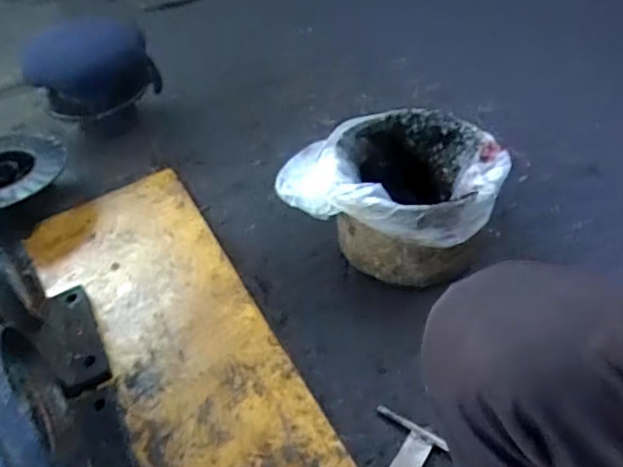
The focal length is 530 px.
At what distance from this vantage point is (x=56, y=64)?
1230mm

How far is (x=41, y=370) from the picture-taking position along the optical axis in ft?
2.362

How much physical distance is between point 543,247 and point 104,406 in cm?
84.5

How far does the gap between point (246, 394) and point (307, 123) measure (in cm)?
92.1

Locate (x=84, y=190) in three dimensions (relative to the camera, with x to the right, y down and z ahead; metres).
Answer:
(-0.565, -0.108, 1.332)

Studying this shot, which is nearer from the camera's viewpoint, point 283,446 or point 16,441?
point 16,441

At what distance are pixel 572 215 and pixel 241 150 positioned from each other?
826 millimetres

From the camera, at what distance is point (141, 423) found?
2.671ft

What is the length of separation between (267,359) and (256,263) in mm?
237

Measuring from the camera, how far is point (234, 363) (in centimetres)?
87.5

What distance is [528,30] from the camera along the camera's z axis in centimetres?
100.3

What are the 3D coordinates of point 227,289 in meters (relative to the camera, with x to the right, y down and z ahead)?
(-0.157, 0.105, 1.001)

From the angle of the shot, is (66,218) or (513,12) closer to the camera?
(513,12)

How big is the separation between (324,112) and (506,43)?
667 mm

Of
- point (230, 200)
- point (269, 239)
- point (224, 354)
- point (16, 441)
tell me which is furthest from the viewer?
point (230, 200)

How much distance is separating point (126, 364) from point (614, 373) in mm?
790

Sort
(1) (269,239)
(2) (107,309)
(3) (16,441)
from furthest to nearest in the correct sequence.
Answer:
(1) (269,239), (2) (107,309), (3) (16,441)

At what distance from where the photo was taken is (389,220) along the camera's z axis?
84.2 centimetres

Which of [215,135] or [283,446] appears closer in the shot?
[283,446]

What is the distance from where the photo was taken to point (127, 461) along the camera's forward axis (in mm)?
761

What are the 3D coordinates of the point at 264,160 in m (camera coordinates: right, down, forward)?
(-0.121, -0.190, 1.378)

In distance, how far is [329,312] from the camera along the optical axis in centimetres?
94.9

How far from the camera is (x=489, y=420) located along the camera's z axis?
332 mm
